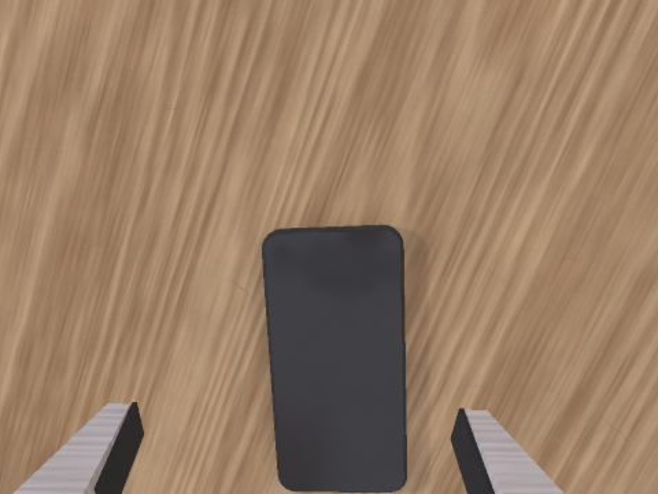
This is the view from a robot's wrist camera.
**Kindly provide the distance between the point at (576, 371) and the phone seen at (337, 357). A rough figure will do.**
roughly 13cm

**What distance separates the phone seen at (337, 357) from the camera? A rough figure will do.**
roughly 24cm

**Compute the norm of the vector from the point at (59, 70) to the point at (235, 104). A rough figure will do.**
roughly 9cm

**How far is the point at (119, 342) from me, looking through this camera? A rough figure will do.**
roughly 25cm

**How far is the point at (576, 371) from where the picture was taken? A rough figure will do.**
roughly 24cm

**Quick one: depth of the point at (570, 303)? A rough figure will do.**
roughly 23cm

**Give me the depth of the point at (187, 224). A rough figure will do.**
roughly 24cm

